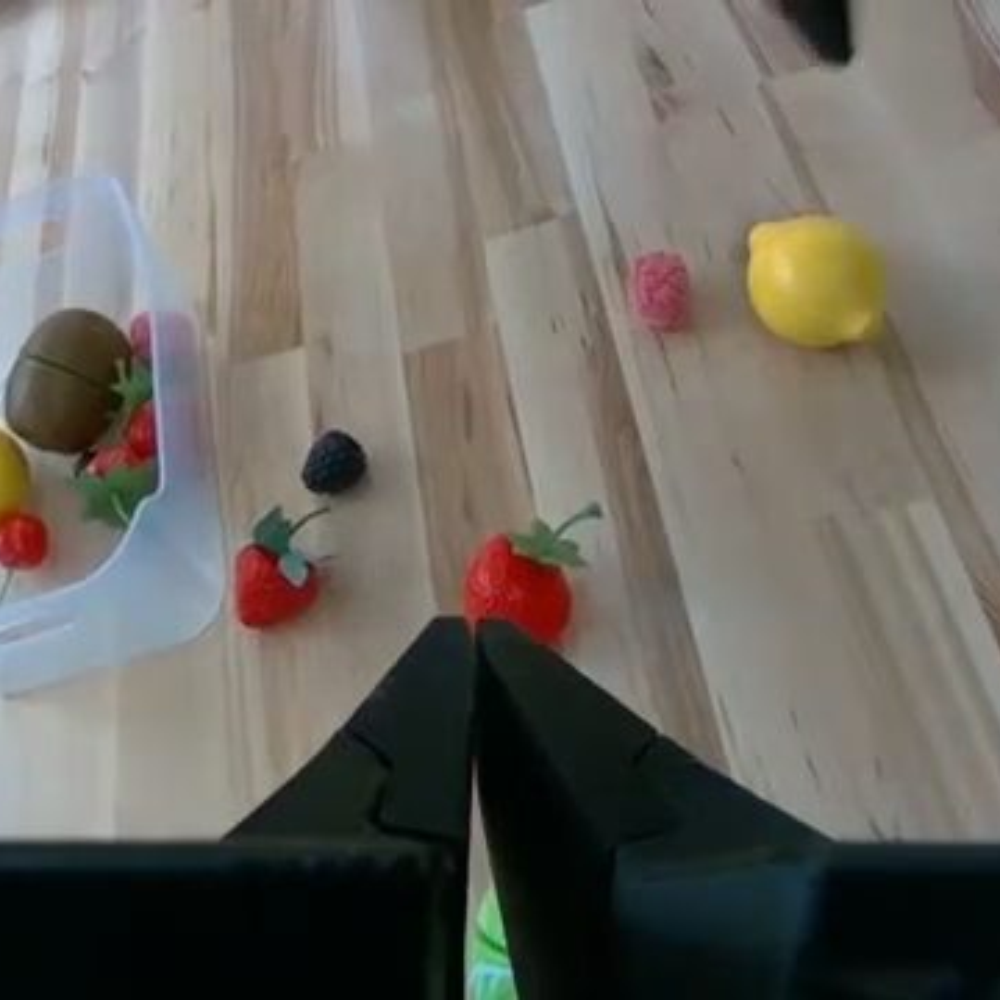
Which of the dark berry at pixel column 337, row 462 or the pink berry at pixel column 659, row 287 does not have the other one to its left, from the camera's view?
The dark berry.
From the wrist camera's view, on which side of the gripper, right or left, could another object sit without sharing the brown kiwi at pixel column 65, row 376's side?
Right.
Someone faces the lens and wants the dark berry at pixel column 337, row 462. Starting from the brown kiwi at pixel column 65, row 376, which way should they reach, their right or left?
Left.
Is the pink berry at pixel column 659, row 287 neither right of the centre nor in the exact middle of the photo?
No.
